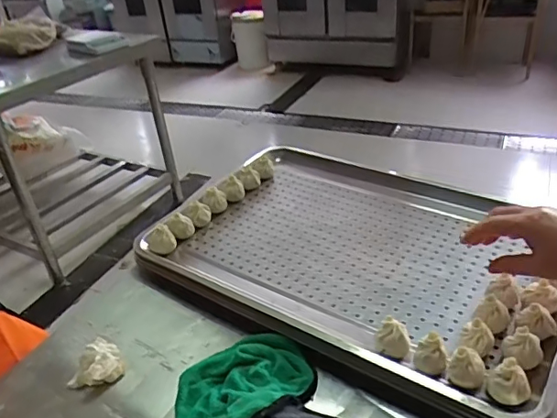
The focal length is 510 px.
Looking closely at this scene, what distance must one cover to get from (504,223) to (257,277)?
339 millimetres

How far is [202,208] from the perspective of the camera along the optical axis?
0.828 m

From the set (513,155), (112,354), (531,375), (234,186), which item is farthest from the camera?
(513,155)

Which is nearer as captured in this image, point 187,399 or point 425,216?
point 187,399

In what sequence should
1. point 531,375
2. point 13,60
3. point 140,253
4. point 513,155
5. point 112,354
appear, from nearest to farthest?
point 531,375 → point 112,354 → point 140,253 → point 13,60 → point 513,155

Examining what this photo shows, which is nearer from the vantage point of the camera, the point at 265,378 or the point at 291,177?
the point at 265,378

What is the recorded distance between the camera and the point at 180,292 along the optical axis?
72.7 centimetres

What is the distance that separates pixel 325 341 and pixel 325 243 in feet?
0.692

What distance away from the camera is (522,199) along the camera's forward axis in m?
2.386

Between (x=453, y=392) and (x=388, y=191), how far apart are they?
0.426m

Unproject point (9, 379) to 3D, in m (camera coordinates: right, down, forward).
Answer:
(-0.326, 0.206, 0.619)

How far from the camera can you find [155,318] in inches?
27.63

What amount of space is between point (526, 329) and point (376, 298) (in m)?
0.182

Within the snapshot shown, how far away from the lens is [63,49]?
201.9 cm

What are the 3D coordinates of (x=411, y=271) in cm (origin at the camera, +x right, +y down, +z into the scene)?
(18.4, 8.7, 70.4)

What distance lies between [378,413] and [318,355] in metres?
0.093

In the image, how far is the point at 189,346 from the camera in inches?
25.83

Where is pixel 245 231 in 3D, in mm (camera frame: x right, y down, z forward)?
(-52, 36, 818)

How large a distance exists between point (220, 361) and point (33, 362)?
24.4cm

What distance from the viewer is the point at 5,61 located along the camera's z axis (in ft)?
6.133

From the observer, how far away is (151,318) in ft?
2.305

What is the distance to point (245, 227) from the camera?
0.827 m

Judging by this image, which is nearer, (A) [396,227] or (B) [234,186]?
(A) [396,227]
